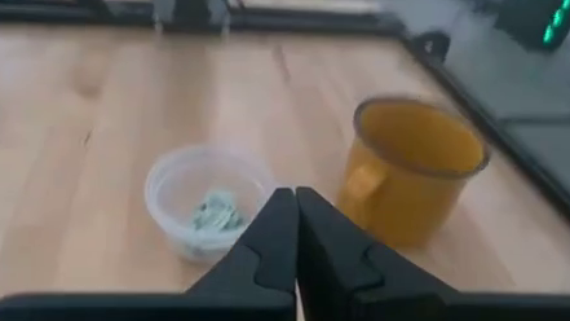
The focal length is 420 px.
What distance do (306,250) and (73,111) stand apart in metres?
0.45

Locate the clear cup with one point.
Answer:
(208,214)

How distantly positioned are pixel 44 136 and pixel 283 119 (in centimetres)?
26.9

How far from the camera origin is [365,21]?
0.77m

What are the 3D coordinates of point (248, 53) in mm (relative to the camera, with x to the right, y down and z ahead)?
(-56, -163, 635)

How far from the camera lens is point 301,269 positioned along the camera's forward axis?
0.09 m

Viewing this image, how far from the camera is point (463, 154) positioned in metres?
0.38

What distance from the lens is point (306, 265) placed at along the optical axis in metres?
0.09

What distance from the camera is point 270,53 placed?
0.65 metres

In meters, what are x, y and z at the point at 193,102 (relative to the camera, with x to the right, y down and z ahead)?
(-0.114, -0.071, 0.510)

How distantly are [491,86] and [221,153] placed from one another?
2857 mm

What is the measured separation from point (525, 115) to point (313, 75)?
2384 mm

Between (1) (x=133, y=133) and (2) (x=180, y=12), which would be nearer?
(1) (x=133, y=133)

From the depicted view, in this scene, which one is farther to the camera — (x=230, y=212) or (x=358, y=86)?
(x=358, y=86)

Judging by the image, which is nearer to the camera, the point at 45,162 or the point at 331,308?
the point at 331,308

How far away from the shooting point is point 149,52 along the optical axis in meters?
0.59

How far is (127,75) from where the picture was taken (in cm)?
53.7

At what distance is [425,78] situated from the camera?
661 millimetres
